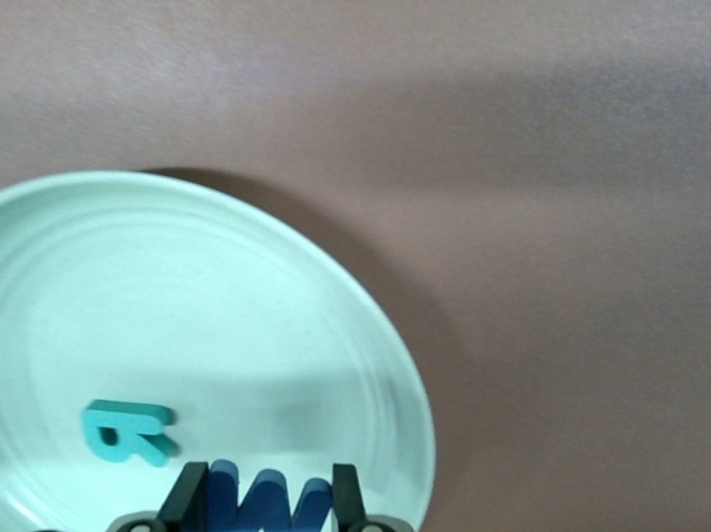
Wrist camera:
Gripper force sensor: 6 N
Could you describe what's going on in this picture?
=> A pale mint green plate sits on a brownish surface, with a teal letter R lying on it. At the bottom edge, a dark gripper has a blue, zigzag-shaped piece between its fingers.
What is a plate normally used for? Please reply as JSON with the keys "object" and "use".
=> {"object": "plate", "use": "holding and serving food"}
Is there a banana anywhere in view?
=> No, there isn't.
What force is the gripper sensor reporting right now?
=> 6 N
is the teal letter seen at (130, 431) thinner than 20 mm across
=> No.
